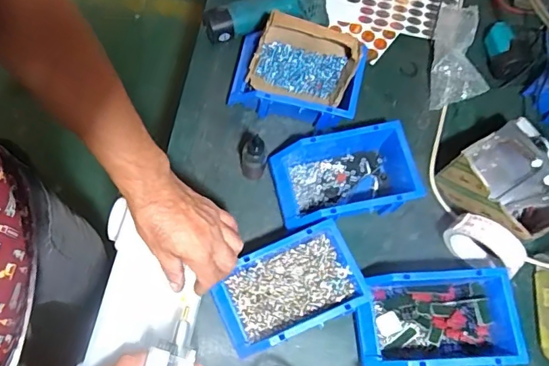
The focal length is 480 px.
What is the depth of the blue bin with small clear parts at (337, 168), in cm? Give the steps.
Edges: (275, 192), (416, 164)
Actual size ≈ 20.5 cm
Apparent size = √((416 - 275)² + (192 - 164)²) = 144 px
Depth = focal length × actual size / apparent size = 480 × 20.5 / 144 = 68.3 cm
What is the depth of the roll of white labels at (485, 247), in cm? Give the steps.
Edges: (446, 229), (527, 261)
Actual size ≈ 11.7 cm
Apparent size = √((527 - 446)² + (261 - 229)²) = 87 px
Depth = focal length × actual size / apparent size = 480 × 11.7 / 87 = 64.6 cm
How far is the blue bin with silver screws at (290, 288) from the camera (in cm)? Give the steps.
Edges: (220, 317), (353, 257)
Actual size ≈ 19.2 cm
Apparent size = √((353 - 220)² + (317 - 257)²) = 146 px
Depth = focal length × actual size / apparent size = 480 × 19.2 / 146 = 63.1 cm
